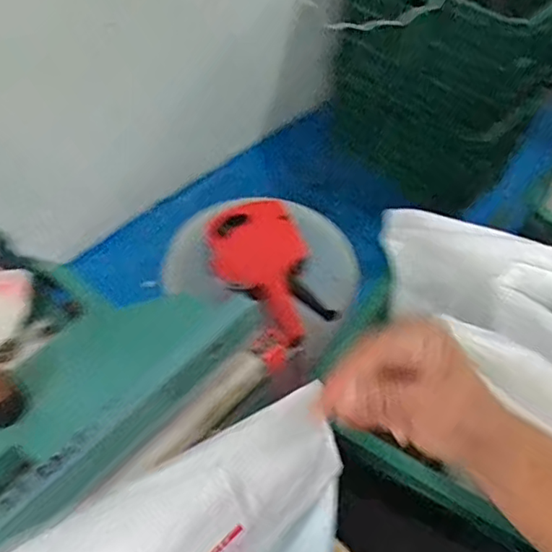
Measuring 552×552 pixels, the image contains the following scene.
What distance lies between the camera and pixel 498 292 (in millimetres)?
682

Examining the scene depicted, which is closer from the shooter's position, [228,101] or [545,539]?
[545,539]

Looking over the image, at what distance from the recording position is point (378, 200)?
5.715 ft

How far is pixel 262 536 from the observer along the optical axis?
1.207 feet

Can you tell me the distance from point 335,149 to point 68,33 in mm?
772

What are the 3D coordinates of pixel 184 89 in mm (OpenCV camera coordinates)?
(-240, -488, 1480)

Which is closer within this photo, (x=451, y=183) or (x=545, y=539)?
(x=545, y=539)

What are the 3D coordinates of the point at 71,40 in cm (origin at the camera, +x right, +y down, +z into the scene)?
(-50.3, -58.0, 139.0)

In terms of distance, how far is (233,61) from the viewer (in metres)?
1.422

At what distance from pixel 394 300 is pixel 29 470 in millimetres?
498

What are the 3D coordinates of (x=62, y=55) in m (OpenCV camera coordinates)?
(-0.527, -0.545, 1.392)

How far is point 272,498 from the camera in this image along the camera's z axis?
0.359 m

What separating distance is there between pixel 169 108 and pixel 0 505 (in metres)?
1.312

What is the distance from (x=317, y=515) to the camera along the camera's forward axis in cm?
40.7

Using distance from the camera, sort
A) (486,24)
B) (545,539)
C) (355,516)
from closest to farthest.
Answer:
(545,539) → (355,516) → (486,24)

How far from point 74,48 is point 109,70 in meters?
0.095

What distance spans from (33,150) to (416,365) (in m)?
1.471

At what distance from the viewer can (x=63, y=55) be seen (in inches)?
54.84

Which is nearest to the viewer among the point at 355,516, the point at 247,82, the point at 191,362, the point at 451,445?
the point at 451,445

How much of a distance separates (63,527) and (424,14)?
1311 millimetres

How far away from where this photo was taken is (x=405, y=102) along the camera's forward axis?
1464 mm

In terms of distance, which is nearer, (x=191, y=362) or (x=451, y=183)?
(x=191, y=362)

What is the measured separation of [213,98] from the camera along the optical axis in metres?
1.487
